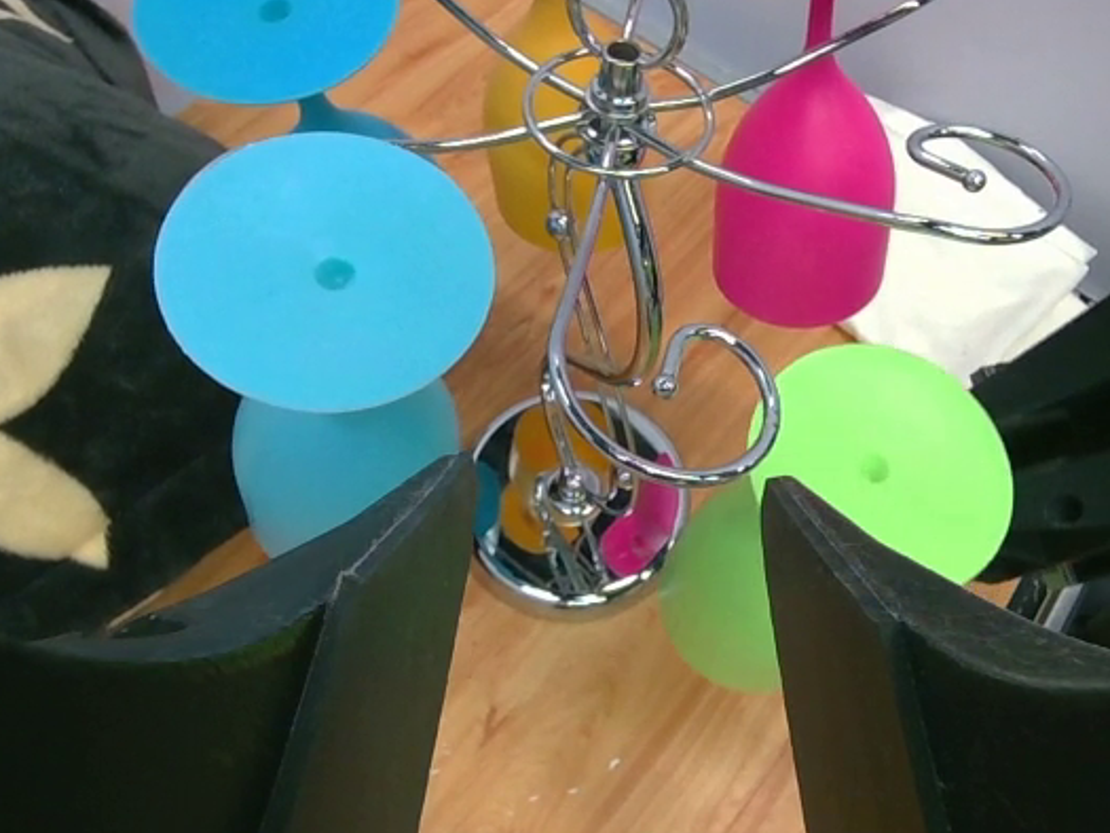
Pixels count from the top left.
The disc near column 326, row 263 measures 74 millimeters across.
